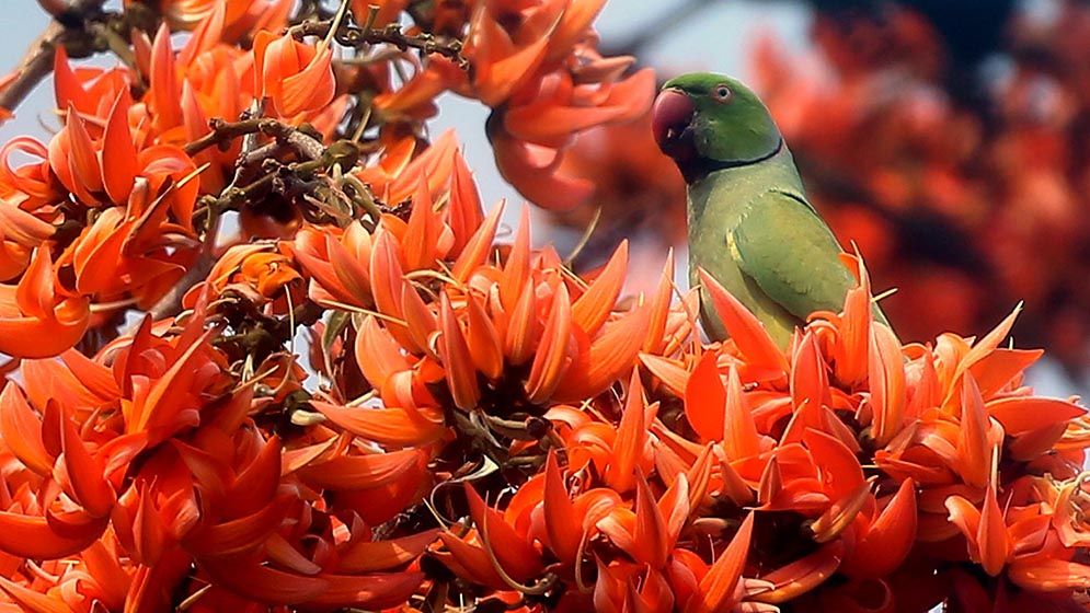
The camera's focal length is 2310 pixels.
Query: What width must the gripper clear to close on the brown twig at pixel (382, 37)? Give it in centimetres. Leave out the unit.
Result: 0.7
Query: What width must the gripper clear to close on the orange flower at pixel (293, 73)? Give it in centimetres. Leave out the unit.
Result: 3.0
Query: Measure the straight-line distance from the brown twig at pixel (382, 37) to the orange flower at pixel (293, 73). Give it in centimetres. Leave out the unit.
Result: 4.7
